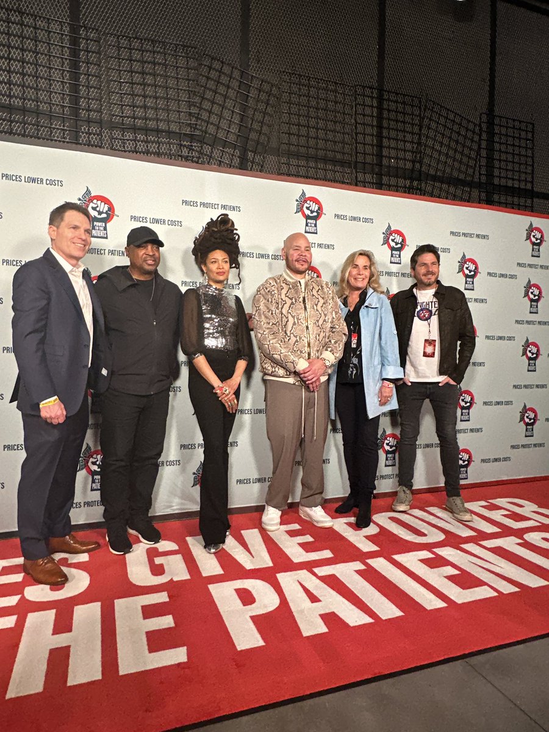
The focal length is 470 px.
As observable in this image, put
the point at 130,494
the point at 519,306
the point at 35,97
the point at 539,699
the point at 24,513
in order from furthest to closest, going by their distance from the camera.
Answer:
the point at 519,306 > the point at 35,97 > the point at 130,494 > the point at 24,513 > the point at 539,699

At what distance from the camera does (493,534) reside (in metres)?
2.86

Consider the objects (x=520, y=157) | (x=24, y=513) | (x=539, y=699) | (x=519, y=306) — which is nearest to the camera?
(x=539, y=699)

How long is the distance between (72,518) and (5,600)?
81 cm

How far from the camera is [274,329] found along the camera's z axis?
276 cm

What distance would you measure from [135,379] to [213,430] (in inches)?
19.5

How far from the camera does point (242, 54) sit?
3.88m

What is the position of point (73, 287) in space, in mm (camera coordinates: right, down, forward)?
(-981, -386, 2307)

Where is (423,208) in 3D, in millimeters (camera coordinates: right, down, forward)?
(1135, -1201, 3611)

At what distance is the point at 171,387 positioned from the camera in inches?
118

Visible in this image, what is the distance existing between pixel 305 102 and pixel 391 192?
119 cm

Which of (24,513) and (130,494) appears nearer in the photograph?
(24,513)

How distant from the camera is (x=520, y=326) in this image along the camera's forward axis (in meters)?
3.97

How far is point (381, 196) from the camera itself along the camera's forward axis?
3471mm

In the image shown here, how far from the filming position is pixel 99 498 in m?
2.90

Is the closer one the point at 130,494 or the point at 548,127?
the point at 130,494

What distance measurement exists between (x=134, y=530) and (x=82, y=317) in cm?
126

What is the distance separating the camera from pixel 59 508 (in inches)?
96.7

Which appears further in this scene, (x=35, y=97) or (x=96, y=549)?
(x=35, y=97)

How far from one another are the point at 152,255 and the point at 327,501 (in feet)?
6.86

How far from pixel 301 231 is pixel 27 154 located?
171 cm

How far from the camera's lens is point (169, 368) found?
2.65 metres

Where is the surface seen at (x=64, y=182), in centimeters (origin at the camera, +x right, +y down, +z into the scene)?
(-121, -106, 273)
